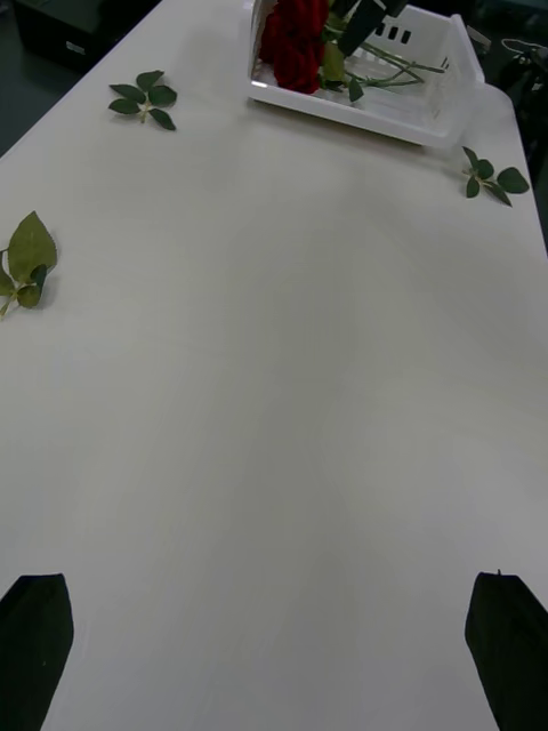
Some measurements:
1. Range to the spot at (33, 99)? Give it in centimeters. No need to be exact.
184
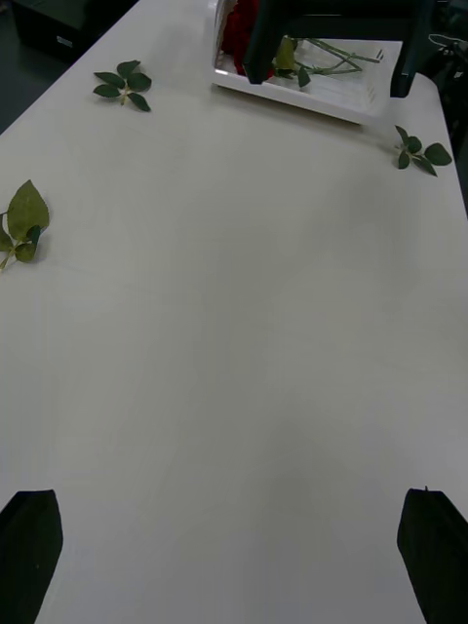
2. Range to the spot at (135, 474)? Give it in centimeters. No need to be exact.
33
